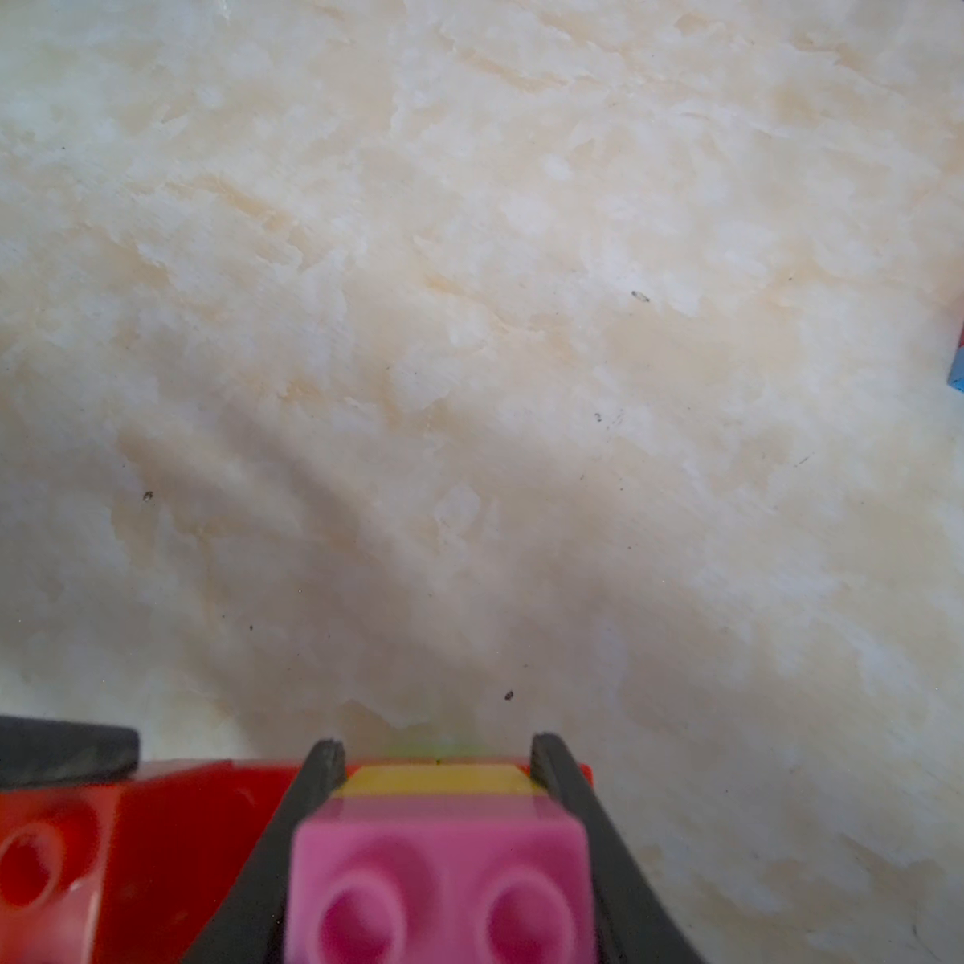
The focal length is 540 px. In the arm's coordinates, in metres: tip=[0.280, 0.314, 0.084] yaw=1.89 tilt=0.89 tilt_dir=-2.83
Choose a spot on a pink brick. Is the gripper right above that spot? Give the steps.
Pink brick: pixel (441, 885)
Spot straight below the gripper: (443, 772)
Gap right in the image ≈ -0.002 m
Gap up in the image ≈ -0.008 m
Image right, in the arm's axes = (cos(yaw), sin(yaw)) = (cos(1.89), sin(1.89)) = (-0.314, 0.949)
Image up, in the arm's axes = (-sin(yaw), cos(yaw)) = (-0.949, -0.314)
Move = gap right · image right + gap up · image up = -0.002 · (-0.314, 0.949) + (-0.008) · (-0.949, -0.314) = (0.008, 0.001) m
Target = tip + move = (0.280, 0.314) + (0.008, 0.001) = (0.288, 0.315) m
Distance to move = √(0.008² + 0.001²) = 0.008 m
Lined up (within 0.02 m)? 0.008 < 0.02, so yes
